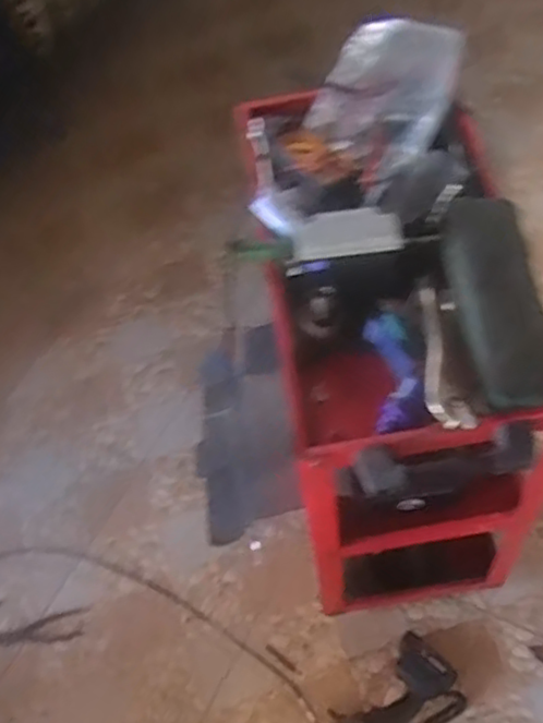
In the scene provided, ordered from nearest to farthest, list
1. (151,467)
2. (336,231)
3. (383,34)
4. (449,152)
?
(336,231) → (449,152) → (383,34) → (151,467)

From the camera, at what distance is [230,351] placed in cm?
128.6

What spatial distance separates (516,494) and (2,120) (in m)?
1.82

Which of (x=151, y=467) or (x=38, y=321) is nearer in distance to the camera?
(x=151, y=467)

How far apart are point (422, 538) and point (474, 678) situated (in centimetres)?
40.1

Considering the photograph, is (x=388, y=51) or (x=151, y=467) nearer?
(x=388, y=51)

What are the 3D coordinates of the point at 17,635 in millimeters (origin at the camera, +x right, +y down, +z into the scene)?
(-505, 546, 1451)

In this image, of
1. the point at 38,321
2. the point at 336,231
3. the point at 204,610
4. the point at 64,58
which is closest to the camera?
the point at 336,231

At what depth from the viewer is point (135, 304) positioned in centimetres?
191.4

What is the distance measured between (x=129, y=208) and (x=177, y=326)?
2.343 feet

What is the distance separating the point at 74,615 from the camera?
1.46 meters

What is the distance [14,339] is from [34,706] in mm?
937

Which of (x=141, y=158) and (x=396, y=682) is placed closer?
(x=396, y=682)

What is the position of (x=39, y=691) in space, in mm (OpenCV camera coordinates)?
(-446, 635, 1388)

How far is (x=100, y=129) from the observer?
90.69 inches

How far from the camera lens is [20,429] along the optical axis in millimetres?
1711

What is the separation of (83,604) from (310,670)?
47.8 cm

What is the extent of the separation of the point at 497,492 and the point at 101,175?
1.71 m

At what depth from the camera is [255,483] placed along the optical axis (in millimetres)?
1108

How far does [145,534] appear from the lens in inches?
60.68

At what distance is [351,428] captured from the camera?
2.886ft

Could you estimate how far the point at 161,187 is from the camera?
2.38 metres

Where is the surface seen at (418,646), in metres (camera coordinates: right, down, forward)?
(0.265, 0.514, 1.280)
